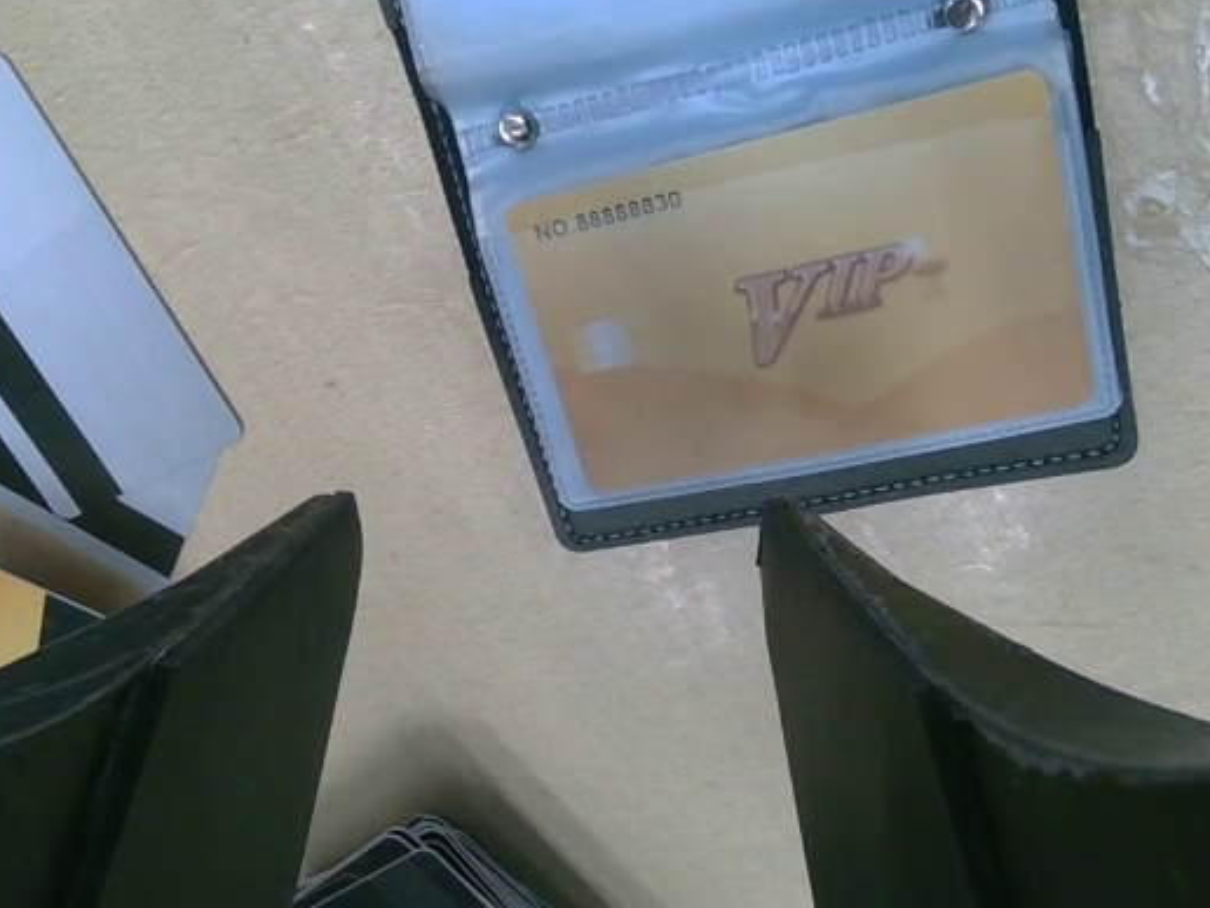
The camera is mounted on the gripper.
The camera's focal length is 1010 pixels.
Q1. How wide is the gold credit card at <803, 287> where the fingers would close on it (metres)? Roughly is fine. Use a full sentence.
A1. To fit around the gold credit card at <803, 287>, the fingers should spread 0.05 metres.

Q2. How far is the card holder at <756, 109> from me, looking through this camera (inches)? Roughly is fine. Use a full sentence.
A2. Seen from the camera, the card holder at <756, 109> lies at a depth of 6 inches.

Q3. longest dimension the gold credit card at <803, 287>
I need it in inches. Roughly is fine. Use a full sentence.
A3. Physically, the gold credit card at <803, 287> is about 3 inches in length.

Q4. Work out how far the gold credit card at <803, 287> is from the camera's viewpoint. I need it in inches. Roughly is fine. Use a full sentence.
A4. From the lens, the gold credit card at <803, 287> is about 6 inches away.

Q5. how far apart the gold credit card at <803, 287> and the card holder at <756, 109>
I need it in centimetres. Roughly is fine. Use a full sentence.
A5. Going straight from the gold credit card at <803, 287> to the card holder at <756, 109> covers 3 centimetres.

